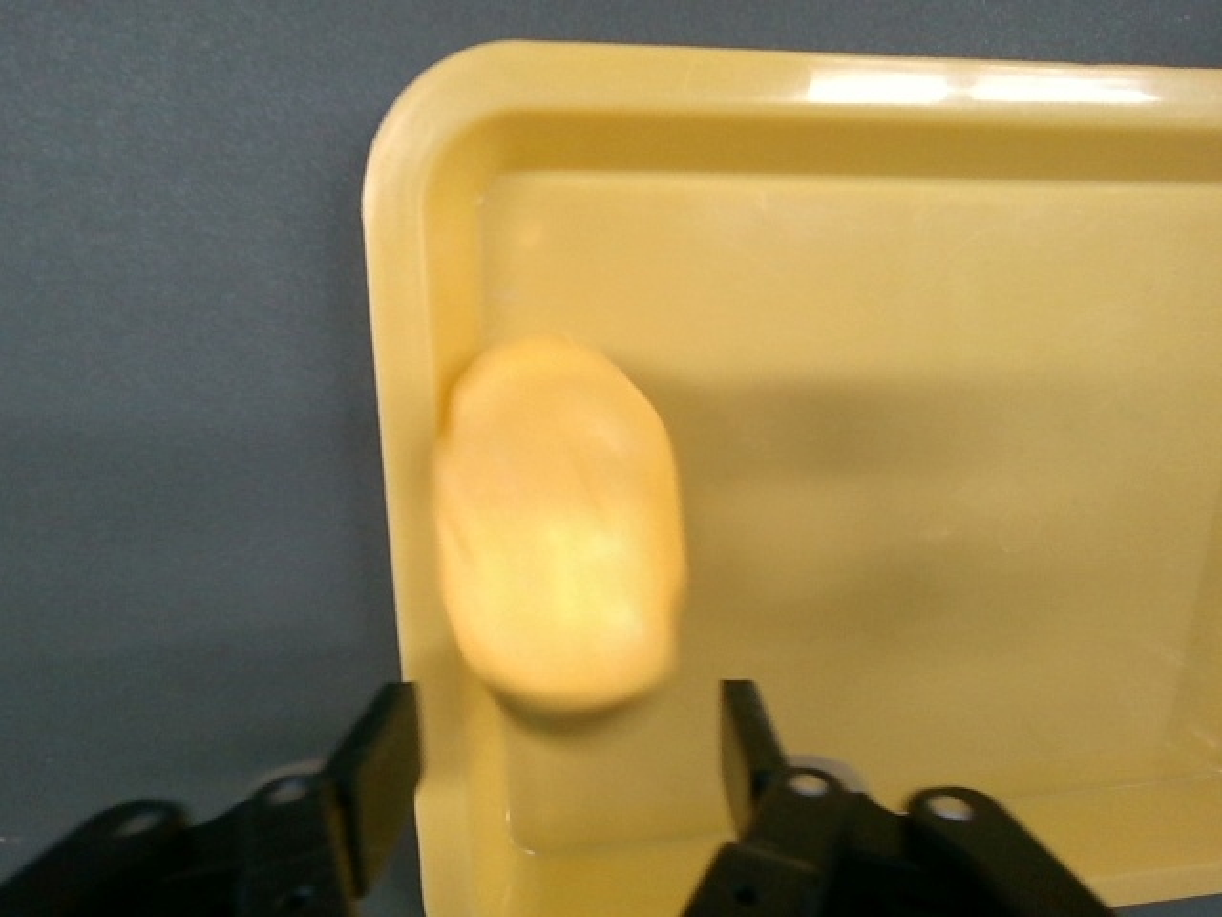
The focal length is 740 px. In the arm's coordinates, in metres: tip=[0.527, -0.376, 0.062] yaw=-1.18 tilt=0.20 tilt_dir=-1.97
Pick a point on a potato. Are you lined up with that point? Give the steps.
Potato: pixel (558, 482)
Going straight down, the gripper lands at: (567, 728)
Error right in the picture ≈ 0.000 m
Error up in the picture ≈ 0.060 m
Picture right, in the arm's axes = (cos(yaw), sin(yaw)) = (cos(-1.18), sin(-1.18)) = (0.381, -0.925)
Picture up, in the arm's axes = (-sin(yaw), cos(yaw)) = (0.925, 0.381)
Move = error right × picture right + error up × picture up = 0.000 × (0.381, -0.925) + 0.060 × (0.925, 0.381) = (0.056, 0.023) m
Goal = tip + move = (0.527, -0.376) + (0.056, 0.023) = (0.583, -0.353) m
Distance to move = √(0.056² + 0.023²) = 0.061 m
Lined up (within 0.02 m)? 0.061 ≥ 0.02, so no
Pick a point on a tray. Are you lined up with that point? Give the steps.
Tray: pixel (905, 295)
Going straight down, the gripper lands at: (567, 728)
Error right in the picture ≈ 0.108 m
Error up in the picture ≈ 0.096 m
Picture right, in the arm's axes = (cos(yaw), sin(yaw)) = (cos(-1.18), sin(-1.18)) = (0.381, -0.925)
Picture up, in the arm's axes = (-sin(yaw), cos(yaw)) = (0.925, 0.381)
Move = error right × picture right + error up × picture up = 0.108 × (0.381, -0.925) + 0.096 × (0.925, 0.381) = (0.130, -0.063) m
Goal = tip + move = (0.527, -0.376) + (0.130, -0.063) = (0.657, -0.439) m
Distance to move = √(0.130² + (-0.063)²) = 0.144 m
Lined up (within 0.02 m)? 0.144 ≥ 0.02, so no
